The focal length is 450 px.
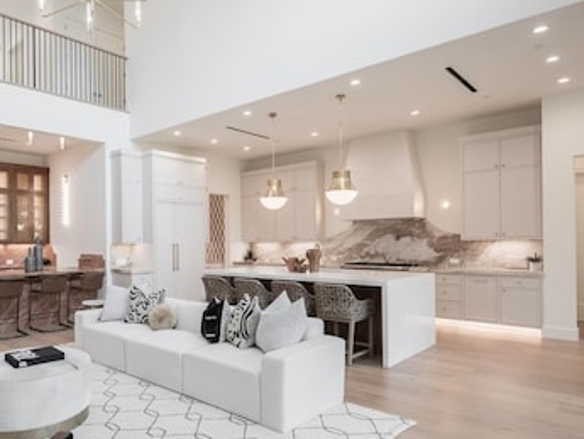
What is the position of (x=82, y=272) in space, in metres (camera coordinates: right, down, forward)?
(-3.44, 0.86, 6.78)

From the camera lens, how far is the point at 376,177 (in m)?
8.42

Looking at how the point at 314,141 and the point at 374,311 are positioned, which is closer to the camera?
the point at 374,311

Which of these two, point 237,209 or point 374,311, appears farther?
point 237,209

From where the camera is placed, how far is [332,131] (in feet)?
26.9

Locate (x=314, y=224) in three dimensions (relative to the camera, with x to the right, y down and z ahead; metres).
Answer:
(0.33, 0.12, 9.17)

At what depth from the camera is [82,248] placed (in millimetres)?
7580

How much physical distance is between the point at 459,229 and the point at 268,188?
11.7 ft

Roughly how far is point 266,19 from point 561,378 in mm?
5196

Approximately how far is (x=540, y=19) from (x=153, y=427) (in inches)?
184

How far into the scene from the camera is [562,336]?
6.68 metres

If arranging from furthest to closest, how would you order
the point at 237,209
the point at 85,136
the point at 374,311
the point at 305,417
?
1. the point at 237,209
2. the point at 85,136
3. the point at 374,311
4. the point at 305,417

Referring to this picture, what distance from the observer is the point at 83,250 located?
7549mm

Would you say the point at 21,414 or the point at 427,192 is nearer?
the point at 21,414

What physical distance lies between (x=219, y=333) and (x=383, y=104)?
4.23 metres

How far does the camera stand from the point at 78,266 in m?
7.38

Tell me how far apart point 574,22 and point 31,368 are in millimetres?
5431

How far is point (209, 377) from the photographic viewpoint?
3499mm

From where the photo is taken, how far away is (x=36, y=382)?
2657 mm

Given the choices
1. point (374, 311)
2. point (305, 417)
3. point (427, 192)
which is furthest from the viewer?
point (427, 192)

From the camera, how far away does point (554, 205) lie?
22.3ft

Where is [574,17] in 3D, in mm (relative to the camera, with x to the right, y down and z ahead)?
(2327, -1708, 4556)

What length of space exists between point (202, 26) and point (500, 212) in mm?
5245
